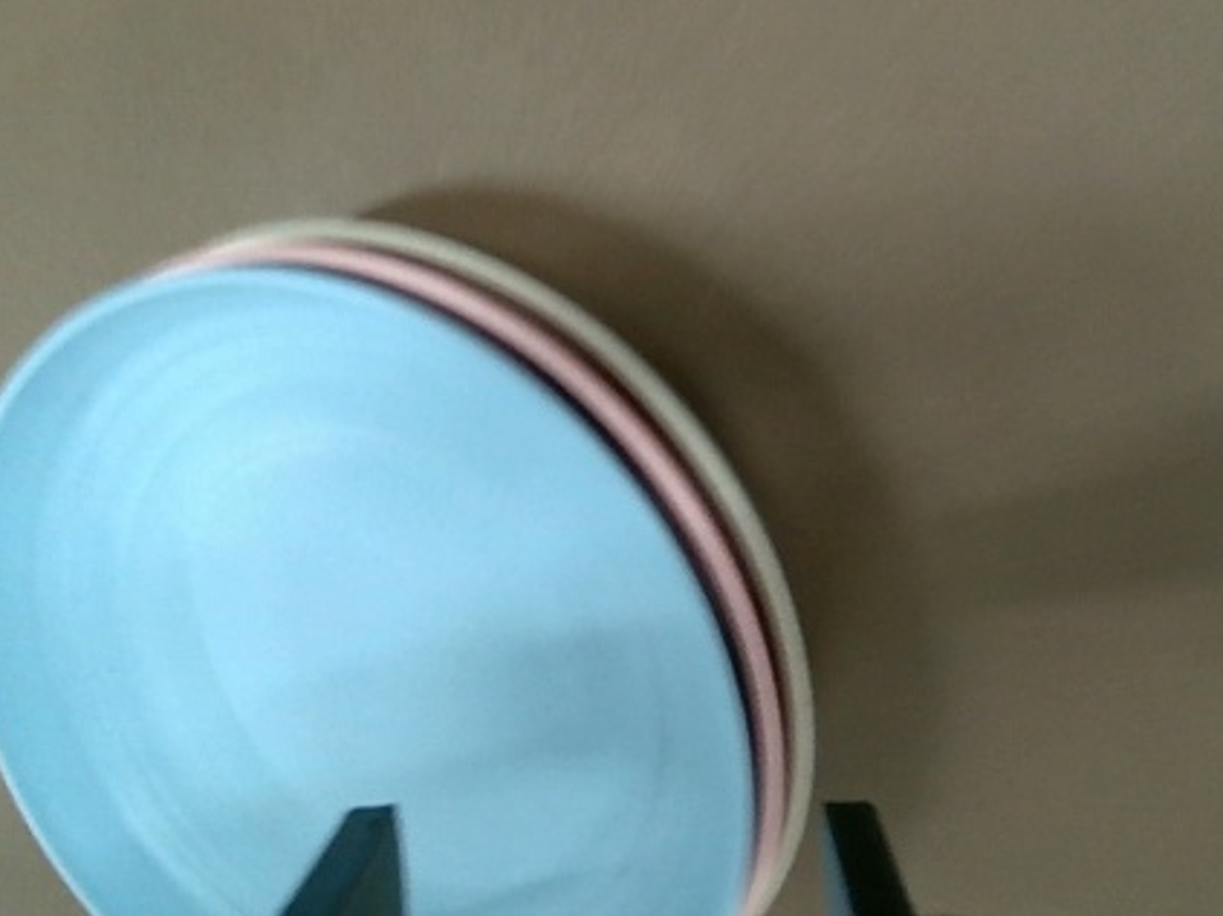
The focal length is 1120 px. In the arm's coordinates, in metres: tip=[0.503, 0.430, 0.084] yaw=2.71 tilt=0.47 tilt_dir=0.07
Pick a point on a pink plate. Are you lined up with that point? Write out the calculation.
Pink plate: pixel (724, 588)
Going straight down, the gripper lands at: (736, 682)
Offset right in the image ≈ -0.005 m
Offset up in the image ≈ 0.018 m
Image right, in the arm's axes = (cos(yaw), sin(yaw)) = (cos(2.71), sin(2.71)) = (-0.908, 0.418)
Image up, in the arm's axes = (-sin(yaw), cos(yaw)) = (-0.418, -0.908)
Move = offset right × image right + offset up × image up = -0.005 × (-0.908, 0.418) + 0.018 × (-0.418, -0.908) = (-0.003, -0.018) m
Target = tip + move = (0.503, 0.430) + (-0.003, -0.018) = (0.500, 0.412) m
Length of the move = √((-0.003)² + (-0.018)²) = 0.018 m
Lined up (within 0.02 m)? 0.018 < 0.02, so yes
